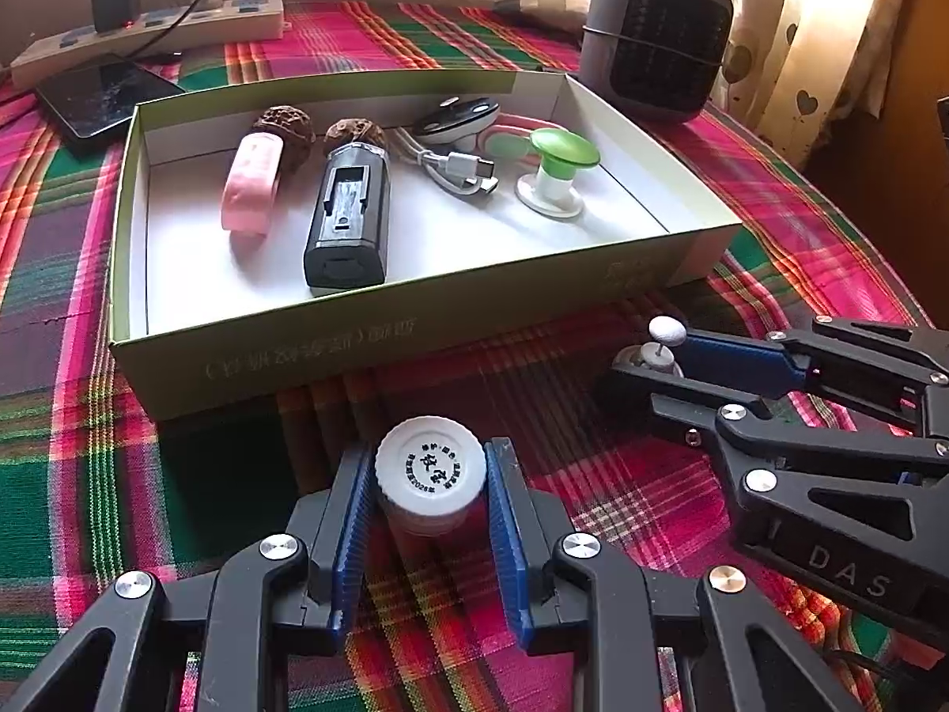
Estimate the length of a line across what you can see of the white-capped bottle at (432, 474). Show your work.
Actual span ≈ 2.6 cm
Edges: (378, 486), (486, 464)
Apparent span = √((486 - 378)² + (486 - 464)²) = 110 px
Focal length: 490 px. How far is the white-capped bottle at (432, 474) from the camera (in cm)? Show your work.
Distance from the camera = focal length · actual span / apparent span = 490 · 2.6 / 110 = 11.6 cm
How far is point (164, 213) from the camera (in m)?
0.18
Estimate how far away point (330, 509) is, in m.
0.09
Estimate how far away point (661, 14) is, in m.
0.26
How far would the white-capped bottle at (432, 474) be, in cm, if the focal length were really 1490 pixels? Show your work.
Distance from the camera = focal length · actual span / apparent span = 1490 · 2.6 / 110 = 35.2 cm
